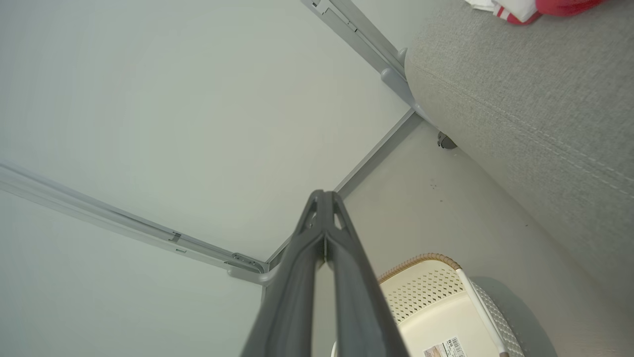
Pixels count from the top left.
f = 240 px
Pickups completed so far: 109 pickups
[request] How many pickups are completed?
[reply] 109 pickups
[request] Which is farther from the spot the photo was taken from, the spot at (365, 125) or the spot at (489, 220)?
[reply] the spot at (365, 125)
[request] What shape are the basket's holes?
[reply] Small and round
[request] So how far is the grey floor at (446, 213) from the seat at (535, 109)? Say it as you would aloud.
[reply] forty-five centimetres
[request] How far does the camera sit from the basket at (421, 290)? Say it as you would aloud.
[reply] forty-eight centimetres
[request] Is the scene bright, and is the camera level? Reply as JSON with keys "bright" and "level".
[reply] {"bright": true, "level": false}
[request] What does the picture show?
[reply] A tilted view past a dark gripper shows a cream perforated basket on a grey floor, beside a grey upholstered piece and white wall panels.
